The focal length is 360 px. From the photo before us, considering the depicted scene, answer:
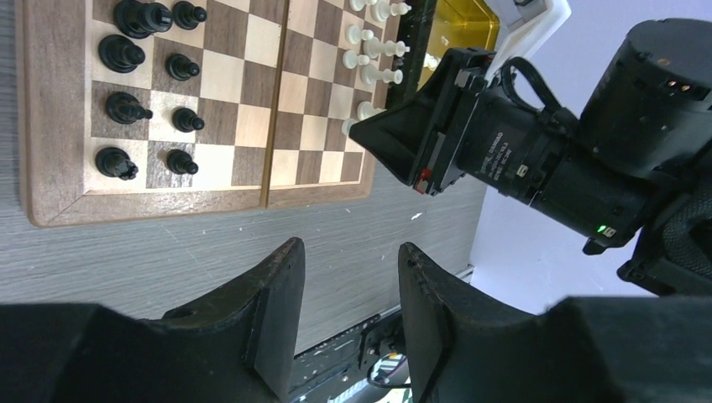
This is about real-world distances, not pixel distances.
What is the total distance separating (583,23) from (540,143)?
610 millimetres

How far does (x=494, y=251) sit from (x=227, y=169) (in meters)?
0.68

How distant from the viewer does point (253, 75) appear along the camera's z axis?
263 millimetres

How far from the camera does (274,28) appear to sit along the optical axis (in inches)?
10.44

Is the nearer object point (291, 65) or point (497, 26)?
point (291, 65)

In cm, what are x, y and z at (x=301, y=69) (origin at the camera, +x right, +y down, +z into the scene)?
(-4.4, -10.9, 29.2)

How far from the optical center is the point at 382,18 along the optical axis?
1.115 ft

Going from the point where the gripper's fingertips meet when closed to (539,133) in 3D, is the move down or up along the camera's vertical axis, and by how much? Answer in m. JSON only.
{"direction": "up", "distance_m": 0.060}

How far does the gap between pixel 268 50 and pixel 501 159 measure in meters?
0.18

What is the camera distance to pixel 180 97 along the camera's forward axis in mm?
230

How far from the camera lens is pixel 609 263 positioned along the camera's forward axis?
66.7 centimetres

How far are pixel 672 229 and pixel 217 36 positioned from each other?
0.28 metres

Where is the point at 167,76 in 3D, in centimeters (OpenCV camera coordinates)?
(-11.5, -7.8, 22.0)

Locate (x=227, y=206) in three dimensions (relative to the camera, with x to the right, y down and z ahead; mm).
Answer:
(-98, 2, 277)

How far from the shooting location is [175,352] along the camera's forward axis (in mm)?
48

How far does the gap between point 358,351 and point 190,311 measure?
509 millimetres

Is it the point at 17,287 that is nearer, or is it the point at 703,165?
the point at 703,165

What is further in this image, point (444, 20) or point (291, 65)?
point (444, 20)

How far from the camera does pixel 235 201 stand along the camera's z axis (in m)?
0.28

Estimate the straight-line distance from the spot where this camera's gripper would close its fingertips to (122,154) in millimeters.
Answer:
149

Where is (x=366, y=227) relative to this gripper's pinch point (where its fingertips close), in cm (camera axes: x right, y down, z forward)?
(1.6, 1.3, 32.4)

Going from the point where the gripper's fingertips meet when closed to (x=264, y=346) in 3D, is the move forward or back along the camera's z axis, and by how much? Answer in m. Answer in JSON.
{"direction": "back", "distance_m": 0.066}

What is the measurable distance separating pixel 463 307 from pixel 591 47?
76.6cm

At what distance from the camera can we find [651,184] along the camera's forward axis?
189 millimetres

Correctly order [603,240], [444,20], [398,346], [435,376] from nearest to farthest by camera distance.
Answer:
[435,376] → [603,240] → [444,20] → [398,346]

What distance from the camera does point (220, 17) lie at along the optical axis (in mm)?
233

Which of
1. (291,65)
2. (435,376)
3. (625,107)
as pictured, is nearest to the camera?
(435,376)
